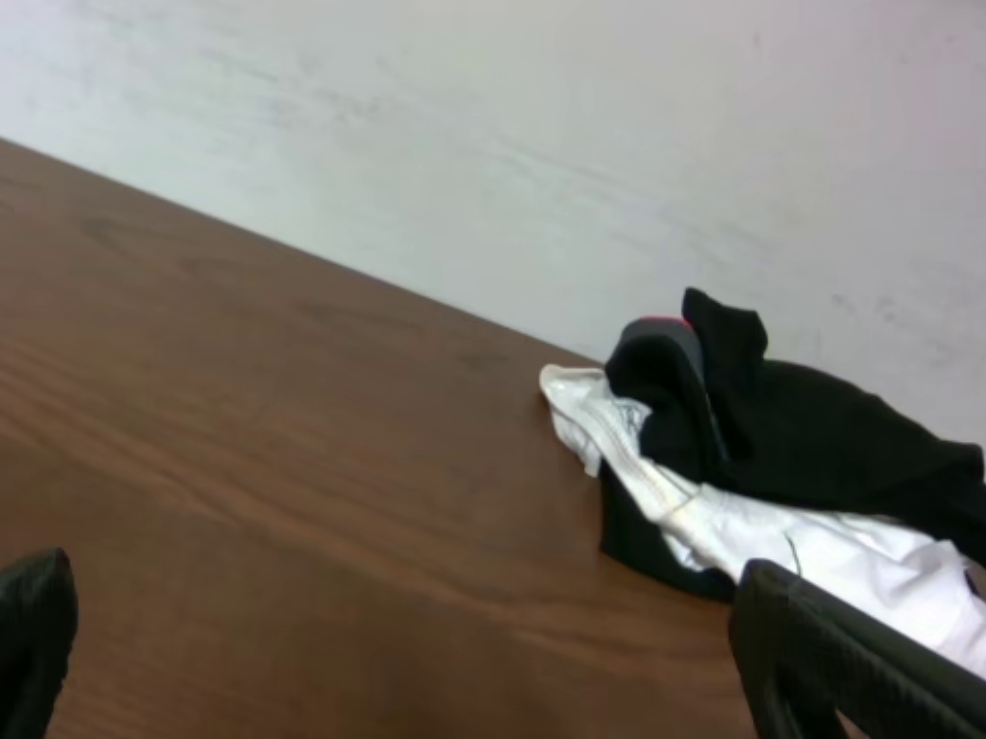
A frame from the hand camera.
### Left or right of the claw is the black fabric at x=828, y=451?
My answer: right.

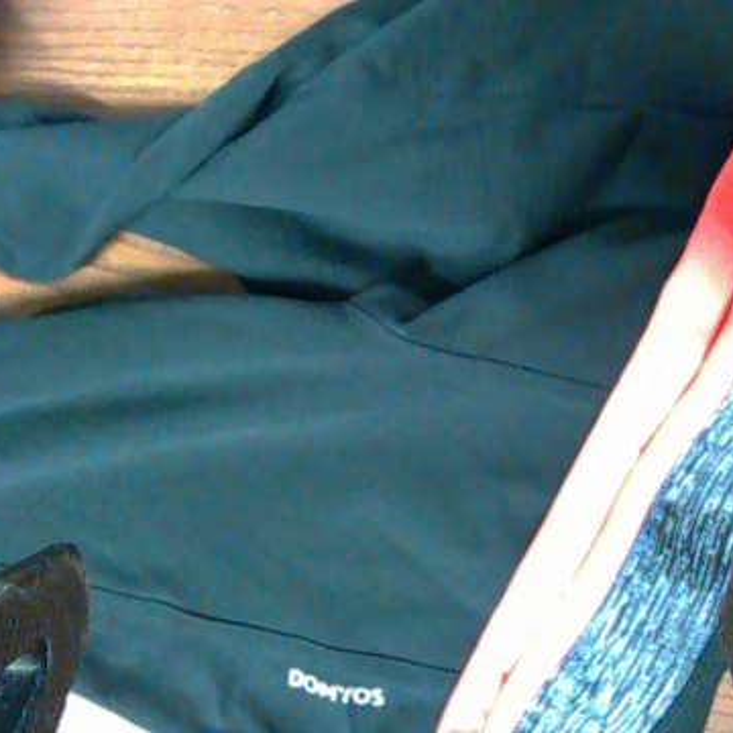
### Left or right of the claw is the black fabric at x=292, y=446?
My answer: left.

